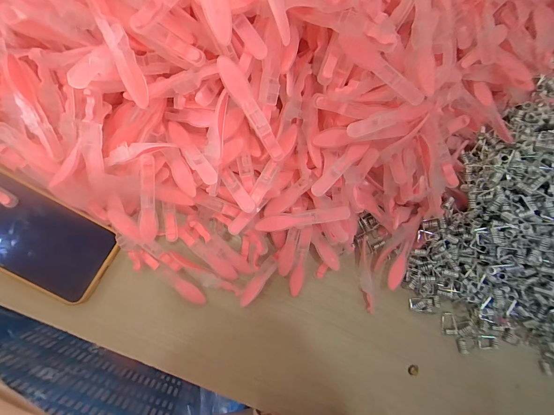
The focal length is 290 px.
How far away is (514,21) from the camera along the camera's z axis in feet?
0.968

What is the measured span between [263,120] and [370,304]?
0.214 m

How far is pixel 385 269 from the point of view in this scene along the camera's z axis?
30.8cm

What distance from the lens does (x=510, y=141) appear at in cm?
28.5

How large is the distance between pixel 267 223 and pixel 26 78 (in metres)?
0.216

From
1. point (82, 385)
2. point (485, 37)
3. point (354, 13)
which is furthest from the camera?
point (82, 385)

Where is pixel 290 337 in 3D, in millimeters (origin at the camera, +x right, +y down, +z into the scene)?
(14, 133, 293)

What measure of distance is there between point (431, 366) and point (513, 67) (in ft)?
1.051

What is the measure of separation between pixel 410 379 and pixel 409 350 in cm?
3.0

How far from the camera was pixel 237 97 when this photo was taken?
19.8 cm

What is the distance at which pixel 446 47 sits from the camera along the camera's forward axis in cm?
24.2

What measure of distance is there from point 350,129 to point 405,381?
273 millimetres

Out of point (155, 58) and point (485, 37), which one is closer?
point (155, 58)

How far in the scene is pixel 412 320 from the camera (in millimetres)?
308

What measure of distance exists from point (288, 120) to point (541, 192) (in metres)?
0.247

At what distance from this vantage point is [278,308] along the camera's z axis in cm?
29.2

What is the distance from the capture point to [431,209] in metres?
0.274

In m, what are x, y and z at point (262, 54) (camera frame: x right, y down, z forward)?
(-0.010, -0.105, 0.197)

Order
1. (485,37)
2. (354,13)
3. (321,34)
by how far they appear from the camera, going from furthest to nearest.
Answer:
(485,37) → (321,34) → (354,13)

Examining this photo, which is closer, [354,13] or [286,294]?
[354,13]

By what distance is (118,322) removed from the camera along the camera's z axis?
0.883 ft

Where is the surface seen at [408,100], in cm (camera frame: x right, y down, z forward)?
(10.2, -8.3, 22.3)

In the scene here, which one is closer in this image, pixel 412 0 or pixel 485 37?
pixel 412 0
